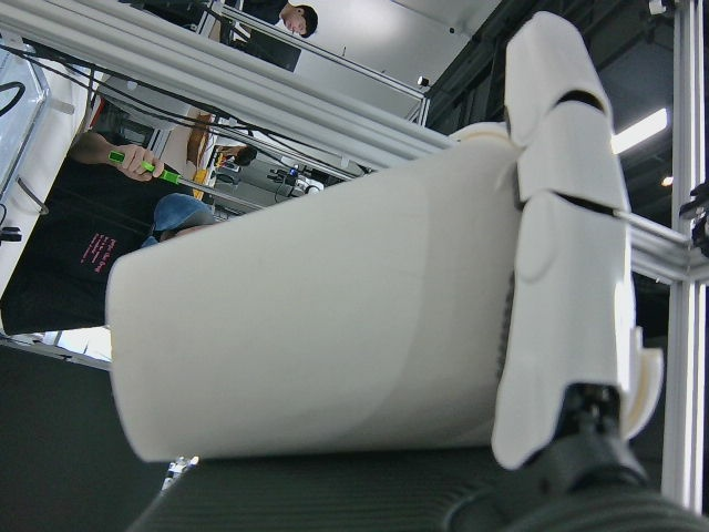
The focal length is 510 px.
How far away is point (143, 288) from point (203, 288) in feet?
0.054

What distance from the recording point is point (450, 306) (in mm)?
101

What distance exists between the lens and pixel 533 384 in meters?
0.078

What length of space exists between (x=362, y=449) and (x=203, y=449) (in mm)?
36

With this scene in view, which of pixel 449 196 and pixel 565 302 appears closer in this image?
pixel 565 302

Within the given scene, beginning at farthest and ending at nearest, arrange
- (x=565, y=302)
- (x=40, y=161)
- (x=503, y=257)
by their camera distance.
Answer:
(x=40, y=161), (x=503, y=257), (x=565, y=302)

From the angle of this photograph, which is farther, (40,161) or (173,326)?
(40,161)

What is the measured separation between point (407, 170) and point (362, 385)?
0.158 ft

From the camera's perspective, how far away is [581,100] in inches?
3.61

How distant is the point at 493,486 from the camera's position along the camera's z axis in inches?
3.55

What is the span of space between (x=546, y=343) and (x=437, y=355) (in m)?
0.026

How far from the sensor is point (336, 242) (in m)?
0.110

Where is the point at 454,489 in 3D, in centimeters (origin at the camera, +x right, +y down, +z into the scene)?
(1.8, 4.0, 9.4)

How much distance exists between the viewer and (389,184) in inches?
4.45

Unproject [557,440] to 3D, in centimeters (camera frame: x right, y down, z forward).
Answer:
(2.9, 2.5, 7.4)

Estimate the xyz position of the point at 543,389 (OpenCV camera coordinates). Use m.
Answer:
(0.028, 0.018, 0.076)

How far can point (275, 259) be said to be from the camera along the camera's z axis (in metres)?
0.112

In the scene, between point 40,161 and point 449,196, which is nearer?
point 449,196

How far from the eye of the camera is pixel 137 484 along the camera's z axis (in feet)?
1.976

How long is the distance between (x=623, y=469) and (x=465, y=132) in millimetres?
76

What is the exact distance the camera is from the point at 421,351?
0.329ft

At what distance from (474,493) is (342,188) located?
68 millimetres

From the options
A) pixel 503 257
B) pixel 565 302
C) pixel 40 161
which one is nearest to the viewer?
pixel 565 302
